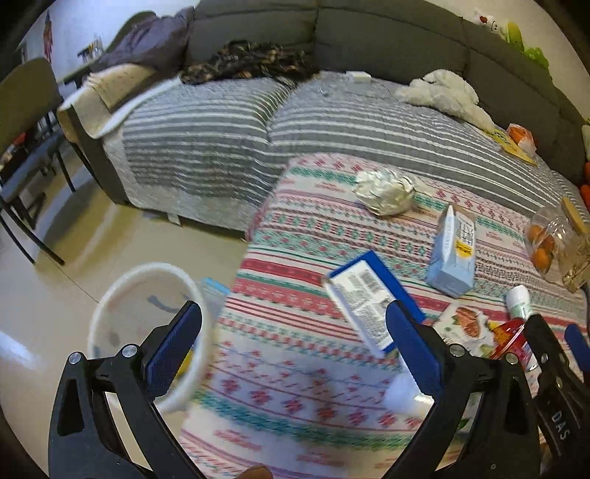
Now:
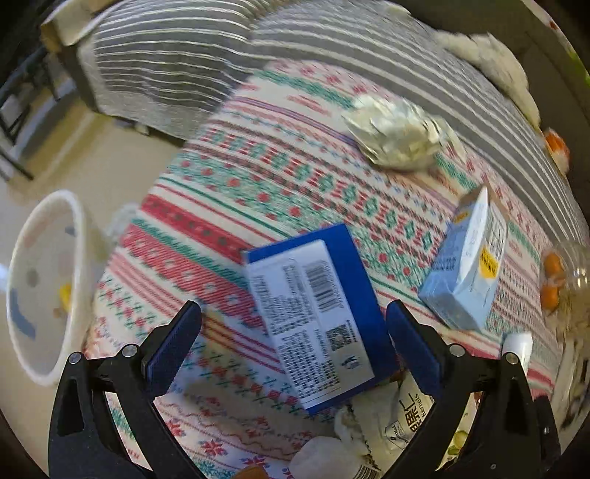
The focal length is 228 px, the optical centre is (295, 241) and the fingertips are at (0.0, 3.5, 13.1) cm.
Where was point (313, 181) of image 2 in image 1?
[347, 234]
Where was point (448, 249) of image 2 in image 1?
[436, 250]
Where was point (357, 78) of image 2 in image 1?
[352, 159]
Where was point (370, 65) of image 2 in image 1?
[357, 146]
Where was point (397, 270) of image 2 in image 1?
[408, 271]
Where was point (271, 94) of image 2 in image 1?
[304, 185]
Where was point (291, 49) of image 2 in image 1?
[302, 145]
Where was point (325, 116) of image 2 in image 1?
[341, 193]
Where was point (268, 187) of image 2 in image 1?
[323, 242]
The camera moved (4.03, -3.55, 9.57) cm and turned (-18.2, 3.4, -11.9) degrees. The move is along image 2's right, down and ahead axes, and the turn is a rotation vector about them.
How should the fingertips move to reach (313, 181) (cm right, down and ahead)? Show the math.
Same point in image 1: (347, 234)
Lens distortion: small
Without the rotation = (347, 234) rotated by (18.2, -3.4, 11.9) degrees = (343, 170)
Shift in x = 343 - 313 = 30 px
Pixels from centre = 343 - 295 = 48 px
Depth = (focal length * move right - pixels from centre * move ahead) / shift = (228 * 4.03 - 48 * 9.57) / 30 = (918.84 - 459.36) / 30 = 459.48 / 30 = 15.3 cm
Right of the camera = (x - centre x) * depth / focal length = (313 - 295) * 15.3 / 228 = 1.2 cm
Down from the camera = (y - centre y) * depth / focal length = (181 - 241) * 15.3 / 228 = -4.0 cm
From the fingertips = (right, down, depth) - fingertips = (1.2, -4.0, 15.3) - (0.0, 3.5, 13.1) = (1.2, -7.5, 2.2) cm
Between the fingers? no
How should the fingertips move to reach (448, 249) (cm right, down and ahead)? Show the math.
Same point in image 1: (436, 250)
Lens distortion: too large to triangulate
Depth by eye: about 14.0 cm
Right of the camera: about 11.3 cm
Down from the camera: about 0.6 cm
From the fingertips = (right, down, depth) - fingertips = (11.3, 0.6, 14.0) - (0.0, 3.5, 13.1) = (11.3, -2.9, 0.9) cm
Between the fingers? no
